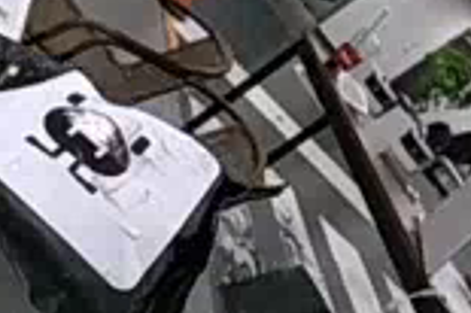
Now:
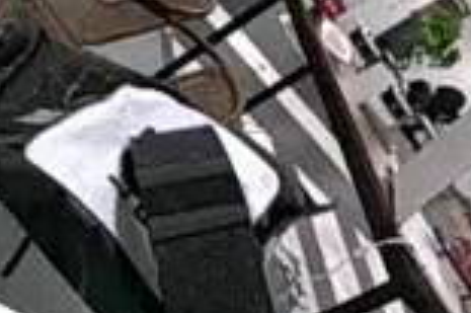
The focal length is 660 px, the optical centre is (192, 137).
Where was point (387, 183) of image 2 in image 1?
[414, 234]
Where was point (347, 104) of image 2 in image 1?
[368, 155]
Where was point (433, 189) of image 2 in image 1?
[461, 239]
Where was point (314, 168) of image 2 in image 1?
[339, 218]
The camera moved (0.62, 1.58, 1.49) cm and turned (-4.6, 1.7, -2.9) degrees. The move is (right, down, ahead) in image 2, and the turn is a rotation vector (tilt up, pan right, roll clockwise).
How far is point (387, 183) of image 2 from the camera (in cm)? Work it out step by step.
Match in image 1: (414, 234)
Lens distortion: small
Without the rotation = (414, 234) rotated by (4.6, -1.7, 2.9) degrees = (387, 190)
Shift in y = 190 − 183 = 7 px, too small to triangulate
Depth ≈ 143.3 cm
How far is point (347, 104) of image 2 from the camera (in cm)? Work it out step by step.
Match in image 1: (368, 155)
Lens distortion: small
Without the rotation = (368, 155) rotated by (4.6, -1.7, 2.9) degrees = (347, 110)
Shift in y = 110 − 104 = 6 px, too small to triangulate
Depth ≈ 159.4 cm
